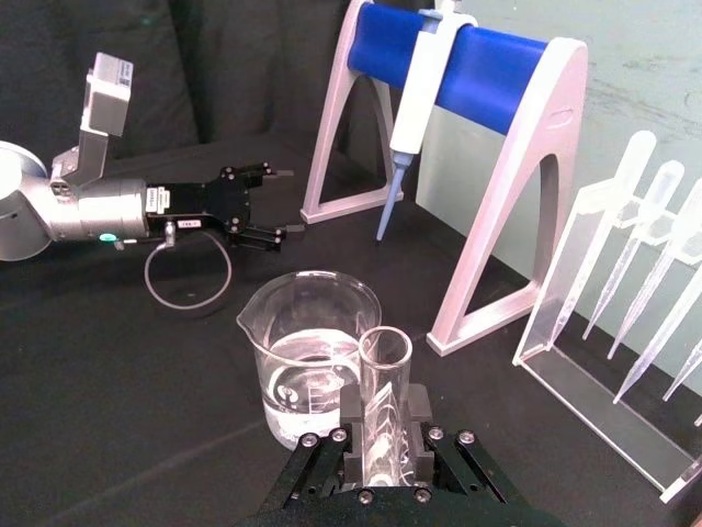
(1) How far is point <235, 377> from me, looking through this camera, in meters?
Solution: 0.398
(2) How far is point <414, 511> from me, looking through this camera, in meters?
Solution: 0.095
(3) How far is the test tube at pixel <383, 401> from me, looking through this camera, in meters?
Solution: 0.144
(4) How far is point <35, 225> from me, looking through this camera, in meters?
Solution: 0.383
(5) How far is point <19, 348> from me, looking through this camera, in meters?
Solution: 0.414
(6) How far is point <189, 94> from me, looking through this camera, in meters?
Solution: 0.759
